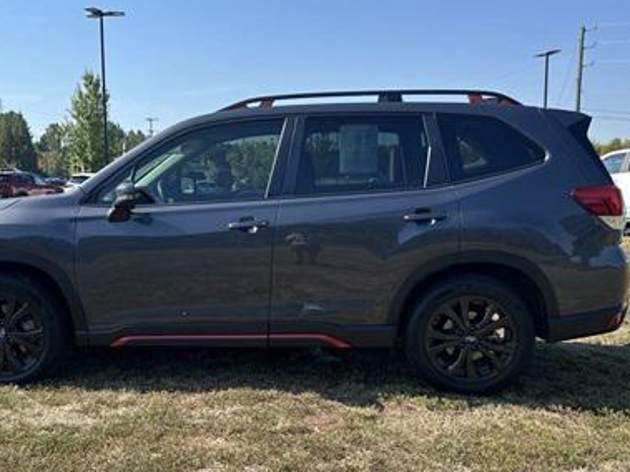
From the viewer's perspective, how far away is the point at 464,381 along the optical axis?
14.7ft

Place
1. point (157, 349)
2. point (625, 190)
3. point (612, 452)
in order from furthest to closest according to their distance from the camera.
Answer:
1. point (625, 190)
2. point (157, 349)
3. point (612, 452)

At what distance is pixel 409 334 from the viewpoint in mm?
4492

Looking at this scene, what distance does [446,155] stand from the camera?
15.0ft

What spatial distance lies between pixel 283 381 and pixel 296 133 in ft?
5.43

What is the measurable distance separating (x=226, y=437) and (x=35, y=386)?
1551 millimetres

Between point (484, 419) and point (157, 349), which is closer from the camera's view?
point (484, 419)

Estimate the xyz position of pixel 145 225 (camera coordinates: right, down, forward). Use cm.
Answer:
(-109, -7, 439)

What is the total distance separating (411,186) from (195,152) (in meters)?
1.41

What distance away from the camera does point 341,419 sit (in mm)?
3998

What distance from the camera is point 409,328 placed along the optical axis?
14.8ft

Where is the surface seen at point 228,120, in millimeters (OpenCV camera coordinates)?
(-576, -760, 4618)

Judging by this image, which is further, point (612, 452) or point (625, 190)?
point (625, 190)

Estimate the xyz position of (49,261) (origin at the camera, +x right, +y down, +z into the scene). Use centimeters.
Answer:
(-173, 16, 438)

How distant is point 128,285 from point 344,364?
170 cm

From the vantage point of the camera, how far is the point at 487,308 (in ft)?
14.8

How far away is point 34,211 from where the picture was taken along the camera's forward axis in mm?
4462

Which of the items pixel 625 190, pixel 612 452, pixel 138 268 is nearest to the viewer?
pixel 612 452

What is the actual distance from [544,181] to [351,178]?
1.19 meters

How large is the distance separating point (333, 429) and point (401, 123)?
202cm

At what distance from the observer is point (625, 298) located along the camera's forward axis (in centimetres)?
462

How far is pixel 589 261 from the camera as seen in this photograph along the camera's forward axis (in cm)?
446

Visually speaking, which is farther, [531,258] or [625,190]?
[625,190]
